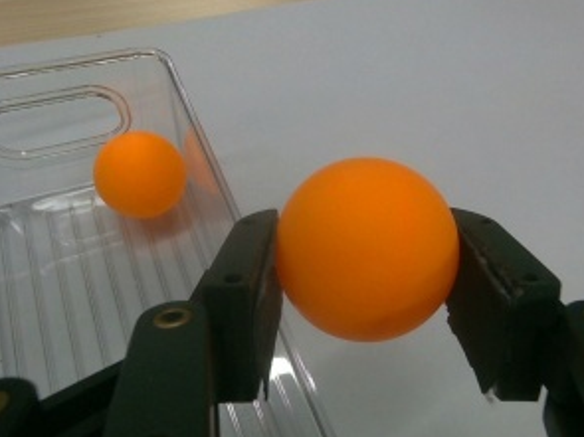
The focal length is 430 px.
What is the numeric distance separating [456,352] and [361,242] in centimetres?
15.8

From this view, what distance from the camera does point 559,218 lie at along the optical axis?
246 millimetres

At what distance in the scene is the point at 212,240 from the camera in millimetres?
218

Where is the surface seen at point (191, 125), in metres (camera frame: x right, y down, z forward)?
(-0.038, -0.036, 0.168)

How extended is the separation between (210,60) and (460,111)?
0.17 m

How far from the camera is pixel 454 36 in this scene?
0.32 m

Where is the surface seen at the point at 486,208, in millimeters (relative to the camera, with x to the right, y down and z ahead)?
(114, -6, 245)

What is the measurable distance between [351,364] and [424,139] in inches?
5.89

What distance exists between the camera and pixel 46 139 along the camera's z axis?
237 mm

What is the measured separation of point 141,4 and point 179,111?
0.645 ft

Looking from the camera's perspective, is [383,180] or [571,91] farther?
[571,91]

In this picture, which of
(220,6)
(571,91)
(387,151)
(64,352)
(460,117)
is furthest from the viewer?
(220,6)

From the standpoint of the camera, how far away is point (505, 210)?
0.805 ft

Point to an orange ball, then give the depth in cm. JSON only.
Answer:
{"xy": [367, 248], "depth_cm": 6.9}

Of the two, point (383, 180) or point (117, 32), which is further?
point (117, 32)

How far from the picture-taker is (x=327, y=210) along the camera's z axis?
0.07 meters

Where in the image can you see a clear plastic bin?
[50, 277]

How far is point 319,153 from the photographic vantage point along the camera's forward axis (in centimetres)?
25.3

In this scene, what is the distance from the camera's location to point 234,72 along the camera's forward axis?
0.912ft
